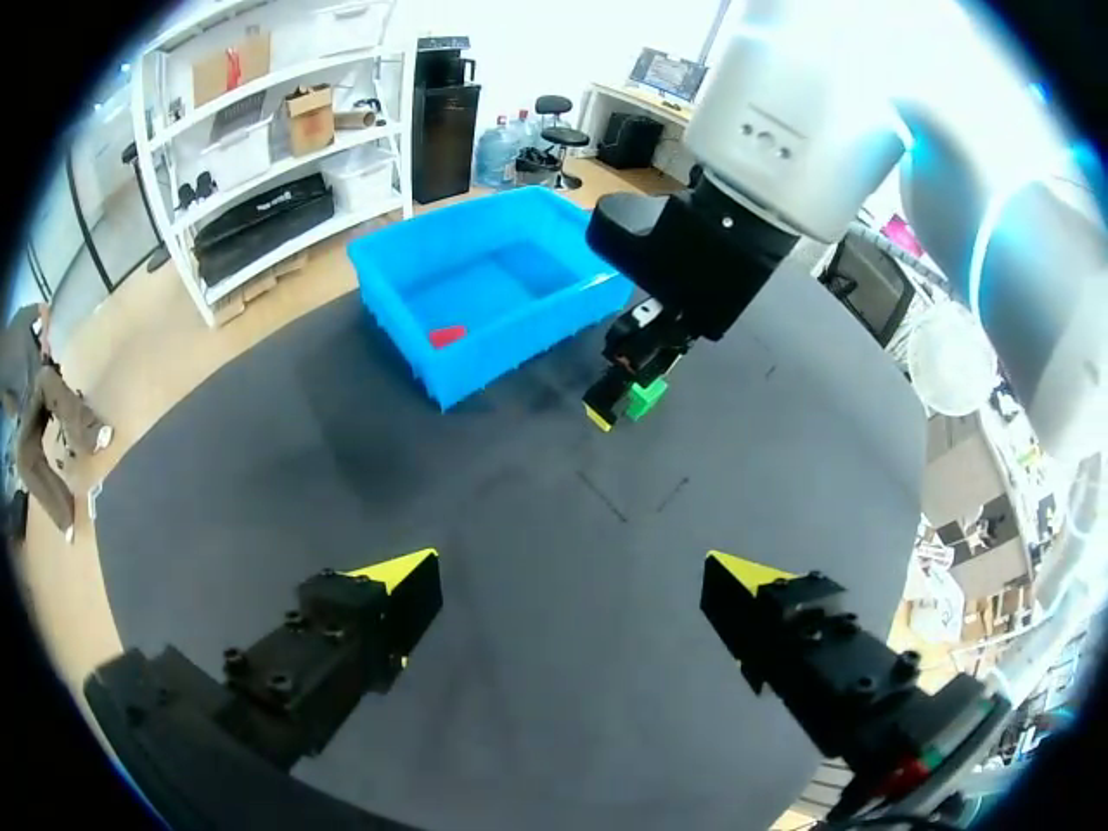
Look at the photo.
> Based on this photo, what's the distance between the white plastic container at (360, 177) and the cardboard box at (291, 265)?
approximately 19 in
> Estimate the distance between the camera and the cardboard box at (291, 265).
approximately 45 in
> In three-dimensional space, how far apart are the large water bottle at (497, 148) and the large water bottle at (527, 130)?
approximately 10 in
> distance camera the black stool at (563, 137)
approximately 65 in
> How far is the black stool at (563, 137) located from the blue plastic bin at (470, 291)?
approximately 79 in
